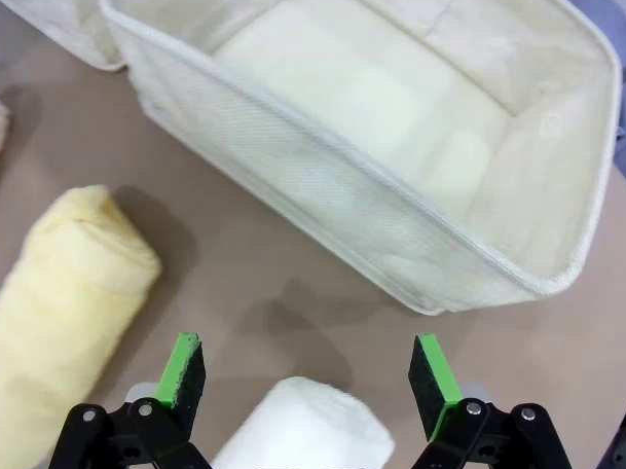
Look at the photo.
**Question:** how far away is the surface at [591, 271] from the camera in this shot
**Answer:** 28.9 centimeters

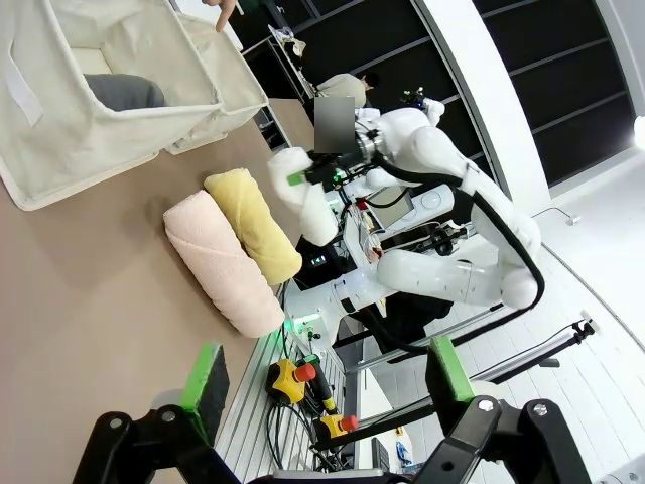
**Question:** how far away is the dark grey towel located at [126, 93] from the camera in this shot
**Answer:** 35.7 centimeters

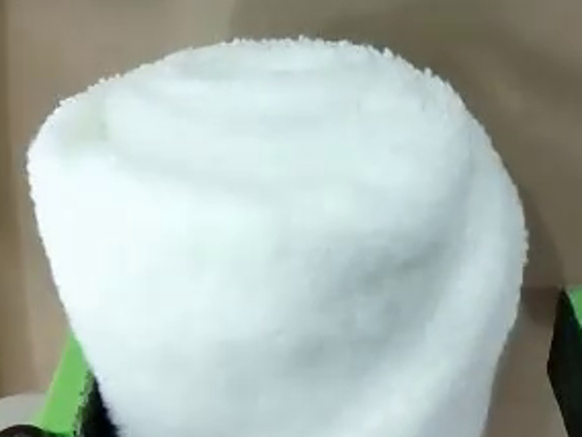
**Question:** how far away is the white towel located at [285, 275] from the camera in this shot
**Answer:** 9.5 centimeters

